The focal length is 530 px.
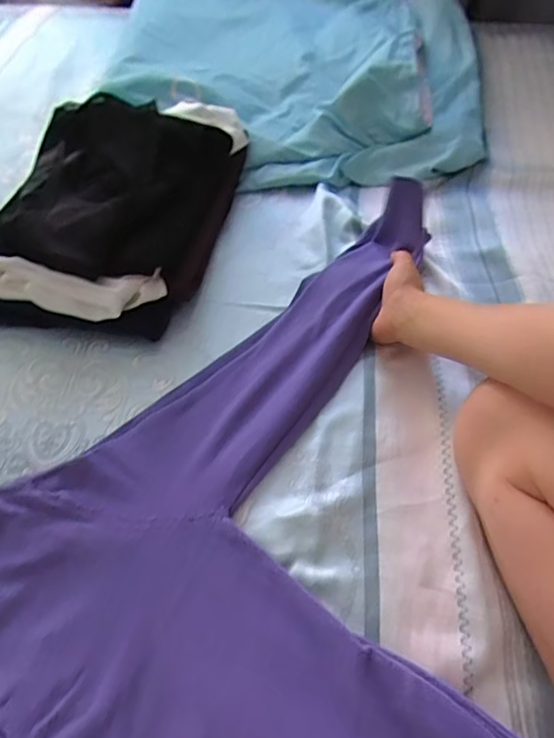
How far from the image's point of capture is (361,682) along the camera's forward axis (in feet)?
1.24

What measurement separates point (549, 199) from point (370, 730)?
25.21 inches

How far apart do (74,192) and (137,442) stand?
0.30 metres

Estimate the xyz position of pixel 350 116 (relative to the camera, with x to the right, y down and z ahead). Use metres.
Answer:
(0.101, -0.343, 0.724)

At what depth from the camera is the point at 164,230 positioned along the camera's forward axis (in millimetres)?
613

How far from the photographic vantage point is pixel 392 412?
51.8 cm

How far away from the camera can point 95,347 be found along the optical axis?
595 mm

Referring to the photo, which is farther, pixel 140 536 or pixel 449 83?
pixel 449 83

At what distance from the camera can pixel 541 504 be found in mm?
376

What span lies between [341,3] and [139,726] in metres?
1.07

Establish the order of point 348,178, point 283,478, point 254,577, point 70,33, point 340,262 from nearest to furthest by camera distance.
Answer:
1. point 254,577
2. point 283,478
3. point 340,262
4. point 348,178
5. point 70,33

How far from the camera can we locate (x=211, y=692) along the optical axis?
0.39m

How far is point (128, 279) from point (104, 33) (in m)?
0.69

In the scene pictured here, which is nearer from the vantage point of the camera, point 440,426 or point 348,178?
point 440,426

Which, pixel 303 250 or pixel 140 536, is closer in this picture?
pixel 140 536

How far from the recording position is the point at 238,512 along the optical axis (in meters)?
0.47

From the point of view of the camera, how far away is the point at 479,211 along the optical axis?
0.67m

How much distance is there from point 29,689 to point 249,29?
37.68 inches

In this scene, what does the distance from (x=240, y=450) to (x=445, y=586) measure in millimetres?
216

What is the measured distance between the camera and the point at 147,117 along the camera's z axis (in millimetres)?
673

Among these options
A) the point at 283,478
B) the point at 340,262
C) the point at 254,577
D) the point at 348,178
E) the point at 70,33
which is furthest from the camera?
the point at 70,33

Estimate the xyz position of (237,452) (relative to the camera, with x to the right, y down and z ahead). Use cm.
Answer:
(-3.7, 7.9, 49.8)

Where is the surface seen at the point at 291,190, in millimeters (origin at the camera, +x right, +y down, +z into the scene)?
(21, -241, 725)
